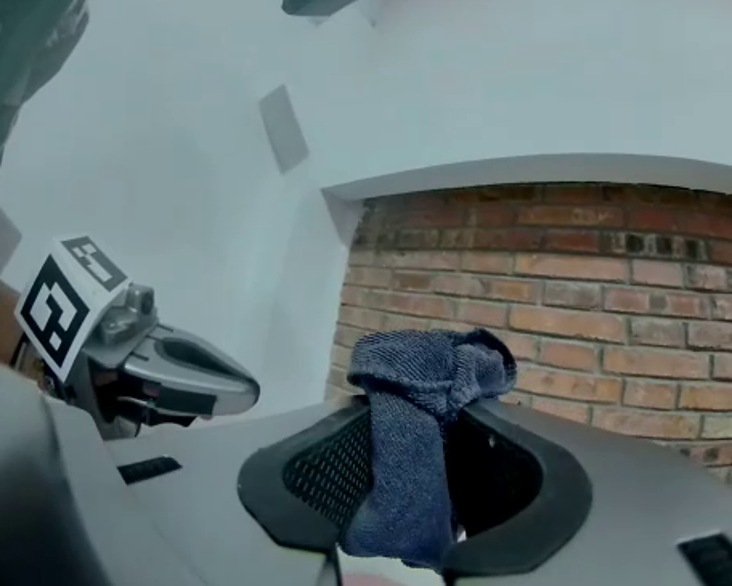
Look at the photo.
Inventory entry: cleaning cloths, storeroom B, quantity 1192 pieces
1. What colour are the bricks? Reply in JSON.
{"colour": "reddish-brown"}
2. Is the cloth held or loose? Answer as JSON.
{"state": "held"}
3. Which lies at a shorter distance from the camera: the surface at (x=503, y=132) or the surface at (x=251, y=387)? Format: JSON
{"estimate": "surface at (x=251, y=387)"}
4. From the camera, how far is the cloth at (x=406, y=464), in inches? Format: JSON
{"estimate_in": 3.4}
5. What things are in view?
A cloth held in a gripper, a second gripper with black-and-white markers, a brick wall and white walls are in view.
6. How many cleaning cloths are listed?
The inventory lists 1192 pieces.
